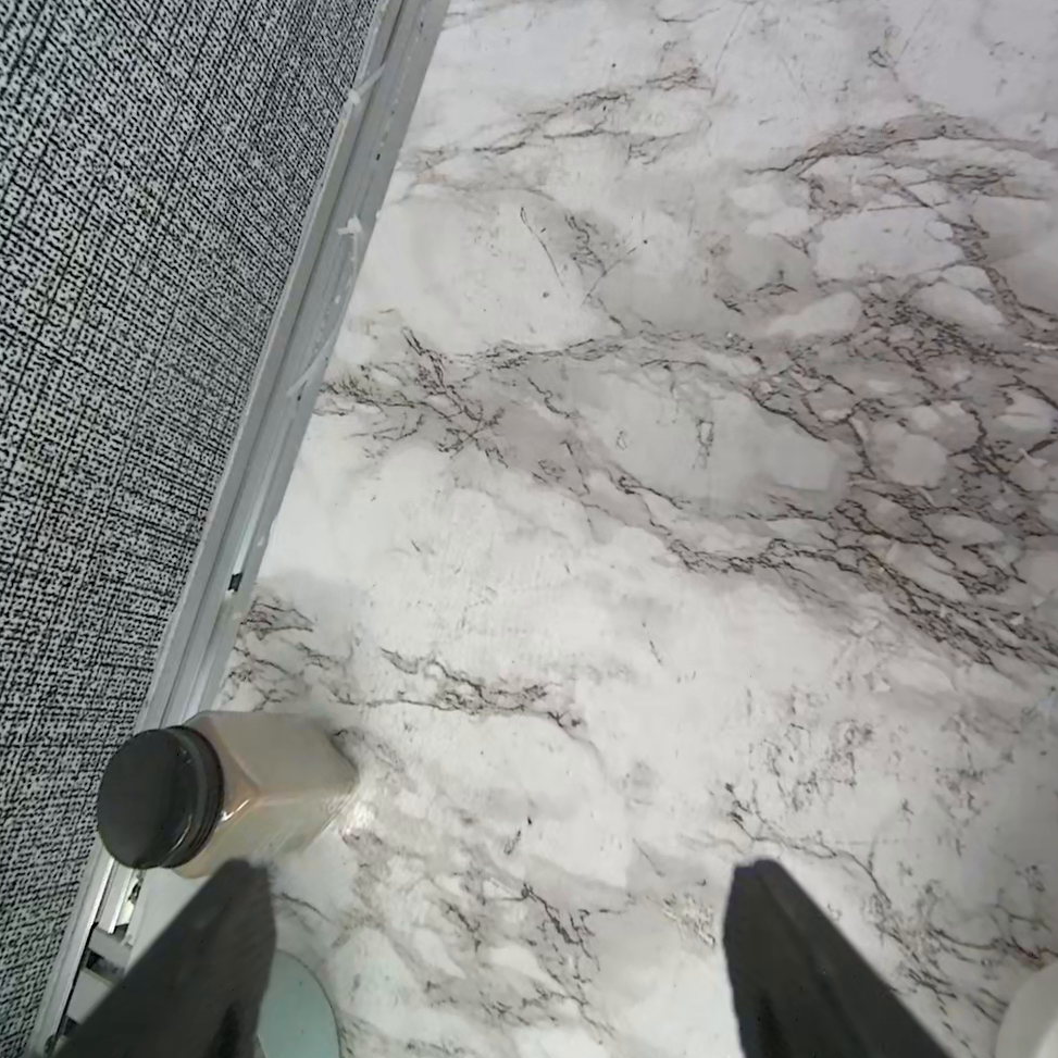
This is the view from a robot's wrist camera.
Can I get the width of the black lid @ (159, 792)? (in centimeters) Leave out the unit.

4

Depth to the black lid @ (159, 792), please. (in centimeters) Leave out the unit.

24

